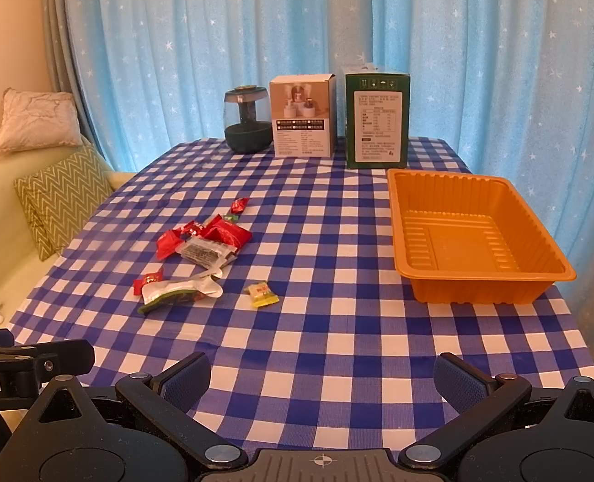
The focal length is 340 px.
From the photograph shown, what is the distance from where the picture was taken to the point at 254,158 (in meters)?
0.800

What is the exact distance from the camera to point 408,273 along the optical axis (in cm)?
31.6

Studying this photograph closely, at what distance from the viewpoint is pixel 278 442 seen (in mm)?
247

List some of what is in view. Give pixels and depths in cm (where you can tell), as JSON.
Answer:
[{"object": "green box", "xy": [376, 116], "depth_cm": 62.8}, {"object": "yellow candy", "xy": [262, 294], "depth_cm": 39.1}, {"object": "empty orange tray", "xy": [547, 272]}, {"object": "clear dark-filled pack", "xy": [201, 251]}, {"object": "dark glass jar", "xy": [248, 119]}, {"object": "white box", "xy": [302, 116], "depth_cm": 72.9}]

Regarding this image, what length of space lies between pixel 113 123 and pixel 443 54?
4.562ft

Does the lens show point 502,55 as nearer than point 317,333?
No

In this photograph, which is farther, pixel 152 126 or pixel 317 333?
pixel 152 126

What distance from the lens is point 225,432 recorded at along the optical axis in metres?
0.258

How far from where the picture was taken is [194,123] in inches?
47.27

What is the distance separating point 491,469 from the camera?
0.140 feet

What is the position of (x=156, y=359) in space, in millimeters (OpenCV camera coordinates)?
(-153, 124, 331)

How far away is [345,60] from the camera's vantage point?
2.667ft

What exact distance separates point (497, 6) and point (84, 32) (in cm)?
156.7

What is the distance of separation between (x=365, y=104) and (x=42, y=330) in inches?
26.25

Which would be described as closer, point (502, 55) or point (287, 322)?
point (287, 322)

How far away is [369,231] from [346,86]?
0.297m

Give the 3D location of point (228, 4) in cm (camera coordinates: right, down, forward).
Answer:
(-23.1, -76.3, 89.3)

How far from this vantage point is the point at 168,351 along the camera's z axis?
341 millimetres
